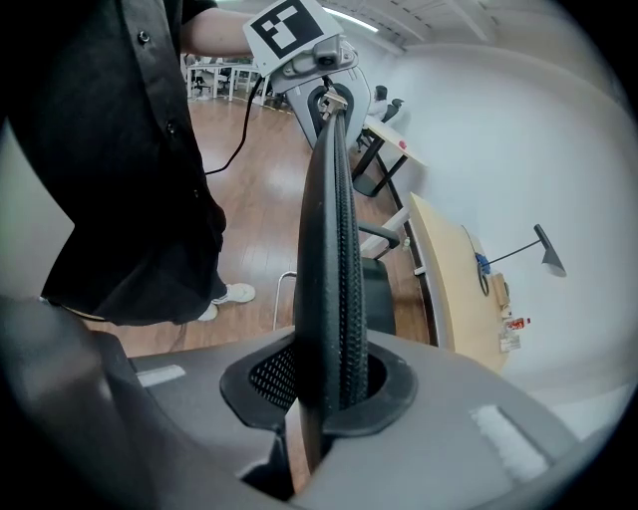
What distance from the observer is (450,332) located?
0.379 meters

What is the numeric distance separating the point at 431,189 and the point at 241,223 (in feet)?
6.878

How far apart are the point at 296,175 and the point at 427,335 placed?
2225mm

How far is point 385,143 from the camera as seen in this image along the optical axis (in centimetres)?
245.0

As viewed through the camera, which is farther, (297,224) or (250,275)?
(297,224)

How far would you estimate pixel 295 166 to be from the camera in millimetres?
1597

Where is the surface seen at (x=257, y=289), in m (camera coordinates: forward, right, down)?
(0.927, -0.424, 0.252)

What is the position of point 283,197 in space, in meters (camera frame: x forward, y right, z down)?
(1.327, -0.358, -0.496)

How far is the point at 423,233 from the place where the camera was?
58.2 centimetres

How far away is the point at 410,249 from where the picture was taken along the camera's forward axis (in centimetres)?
173.0

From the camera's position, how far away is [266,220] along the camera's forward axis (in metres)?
1.161

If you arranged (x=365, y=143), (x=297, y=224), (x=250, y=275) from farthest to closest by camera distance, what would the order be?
(x=365, y=143), (x=297, y=224), (x=250, y=275)

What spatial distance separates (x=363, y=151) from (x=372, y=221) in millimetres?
1878

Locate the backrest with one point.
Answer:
(334, 260)

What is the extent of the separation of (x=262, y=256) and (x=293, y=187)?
0.797 meters

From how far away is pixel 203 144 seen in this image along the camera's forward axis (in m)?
1.247

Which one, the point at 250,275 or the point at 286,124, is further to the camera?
the point at 286,124

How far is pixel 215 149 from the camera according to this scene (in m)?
1.277
